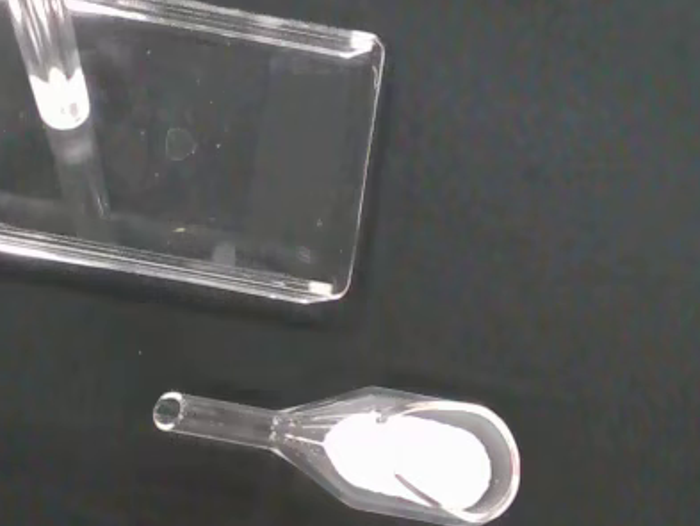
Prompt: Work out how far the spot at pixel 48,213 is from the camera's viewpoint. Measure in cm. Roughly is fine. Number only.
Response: 34

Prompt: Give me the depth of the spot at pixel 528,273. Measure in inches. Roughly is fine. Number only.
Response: 14

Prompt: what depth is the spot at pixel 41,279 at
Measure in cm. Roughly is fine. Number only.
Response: 33

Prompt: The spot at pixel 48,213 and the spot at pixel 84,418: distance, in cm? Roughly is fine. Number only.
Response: 7

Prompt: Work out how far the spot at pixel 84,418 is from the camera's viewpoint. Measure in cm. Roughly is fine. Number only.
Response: 32

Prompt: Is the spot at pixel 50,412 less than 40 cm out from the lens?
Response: yes

